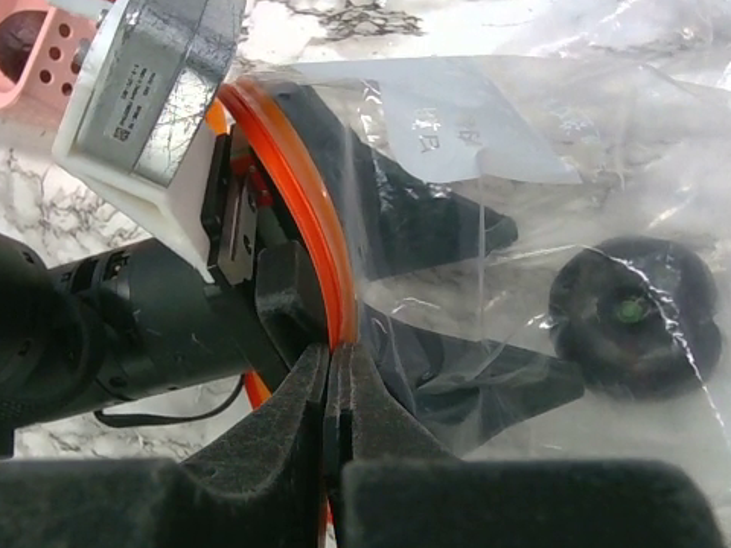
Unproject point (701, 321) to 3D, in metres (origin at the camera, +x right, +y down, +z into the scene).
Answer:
(0.134, 0.019, 0.239)

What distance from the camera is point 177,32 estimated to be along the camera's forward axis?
12.8 centimetres

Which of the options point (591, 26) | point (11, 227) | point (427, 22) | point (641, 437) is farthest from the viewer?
point (11, 227)

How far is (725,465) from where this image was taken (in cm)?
22.7

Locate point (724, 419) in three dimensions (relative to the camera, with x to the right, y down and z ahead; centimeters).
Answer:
(13.9, 5.6, 23.1)

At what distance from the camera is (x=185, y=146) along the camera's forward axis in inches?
5.40

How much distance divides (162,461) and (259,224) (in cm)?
15.8

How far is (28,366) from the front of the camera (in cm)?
18.0

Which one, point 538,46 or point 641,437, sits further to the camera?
point 538,46

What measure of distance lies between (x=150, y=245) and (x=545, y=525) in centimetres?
19.0

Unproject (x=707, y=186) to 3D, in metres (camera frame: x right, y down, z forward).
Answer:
(0.144, -0.037, 0.252)

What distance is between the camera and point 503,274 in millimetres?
271

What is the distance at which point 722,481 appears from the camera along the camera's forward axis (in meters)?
0.226

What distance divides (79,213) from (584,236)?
331 millimetres

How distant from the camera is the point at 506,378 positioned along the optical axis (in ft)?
0.665

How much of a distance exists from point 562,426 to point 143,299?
173mm

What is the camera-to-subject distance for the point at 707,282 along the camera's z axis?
242 millimetres

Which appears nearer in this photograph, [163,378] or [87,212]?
[163,378]

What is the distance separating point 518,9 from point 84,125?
249 mm

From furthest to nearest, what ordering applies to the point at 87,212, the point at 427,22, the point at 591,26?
the point at 87,212 > the point at 427,22 > the point at 591,26

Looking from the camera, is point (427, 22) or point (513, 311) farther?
point (427, 22)

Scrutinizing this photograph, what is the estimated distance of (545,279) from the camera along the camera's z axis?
26.5 centimetres
